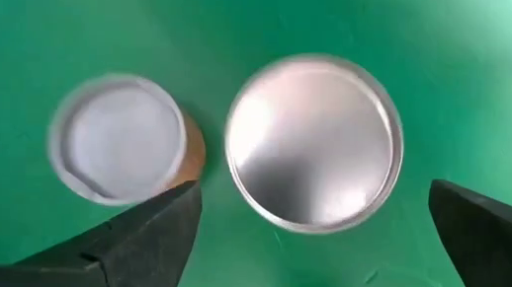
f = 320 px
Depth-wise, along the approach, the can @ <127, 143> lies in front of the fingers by 0.060 meters.
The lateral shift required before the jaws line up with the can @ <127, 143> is 0.097 meters to the left.
